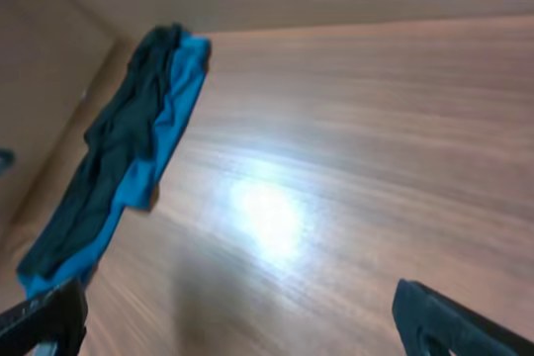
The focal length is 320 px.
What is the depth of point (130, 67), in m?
0.735
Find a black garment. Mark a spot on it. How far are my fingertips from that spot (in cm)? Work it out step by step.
Where the fingertips would meet: pixel (246, 294), depth ≈ 9.5 cm
Black garment: pixel (119, 133), depth ≈ 64.9 cm
Forward = object depth - fingertip depth = 64.9 - 9.5 = 55.4 cm
Right of the fingertips ≈ -25.9 cm
Down from the fingertips ≈ -12.4 cm
Straight-line distance = √(forward² + right² + down²) = √(55.4² + (-25.9)² + (-12.4)²) = 62.4 cm
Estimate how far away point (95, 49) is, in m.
0.914
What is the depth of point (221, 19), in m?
0.620
